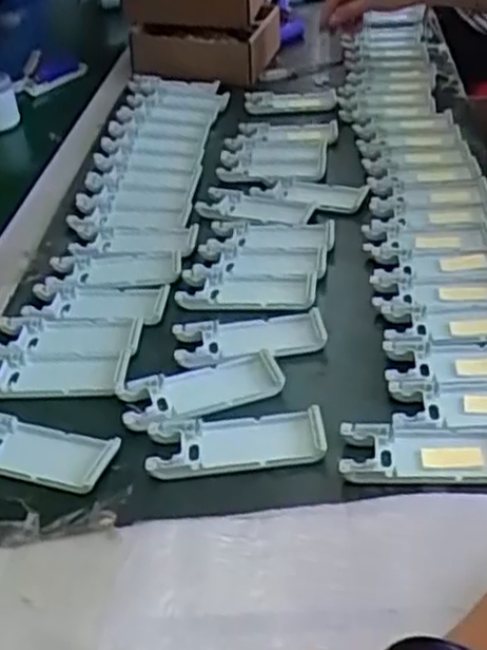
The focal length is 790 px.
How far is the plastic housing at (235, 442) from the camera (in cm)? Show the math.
Edges: (145, 459), (326, 437)
Actual size ≈ 11.0 cm
Apparent size = sqrt((326 - 145)^2 + (459 - 437)^2) = 182 px
Distance from the camera = focal length * actual size / apparent size = 790 * 11.0 / 182 = 47.7 cm
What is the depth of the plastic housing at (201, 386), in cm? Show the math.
Edges: (122, 414), (282, 371)
Actual size ≈ 10.8 cm
Apparent size = sqrt((282 - 122)^2 + (414 - 371)^2) = 166 px
Distance from the camera = focal length * actual size / apparent size = 790 * 10.8 / 166 = 51.4 cm
